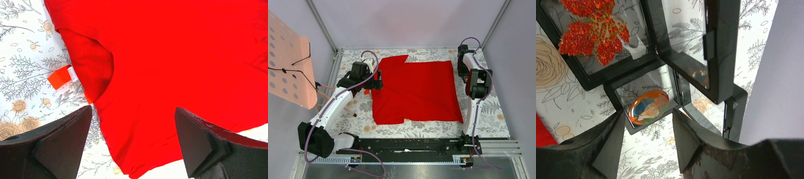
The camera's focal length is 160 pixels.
To line the gripper up with the small open black case near (620, 98), it needs to move 27 millimeters left.
The lateral offset of the red leaf brooch near (594, 30) from the gripper fingertips is 33 millimeters left.
The approach depth from the fingertips to the red leaf brooch near (594, 30) is about 10 millimeters.
The forward distance from the fingertips along the approach axis to the small open black case near (620, 98) is 11 millimeters.
The image puts the oval brooch near (648, 107) at a depth of 152 millimeters.
